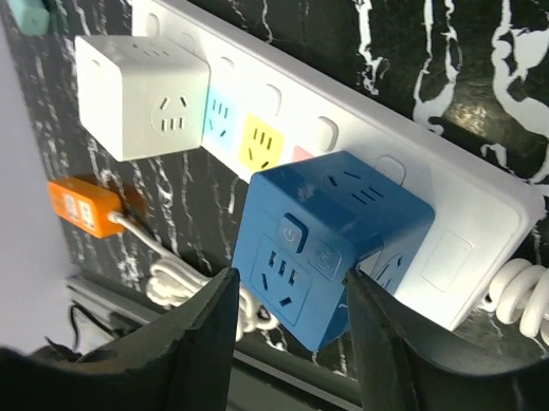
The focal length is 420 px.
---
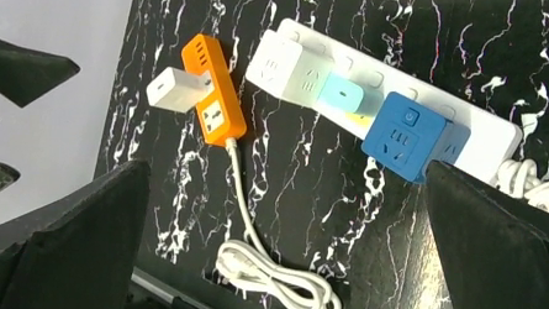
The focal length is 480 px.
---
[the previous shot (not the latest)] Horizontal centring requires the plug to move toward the right.
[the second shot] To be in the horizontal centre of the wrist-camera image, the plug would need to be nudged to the left.
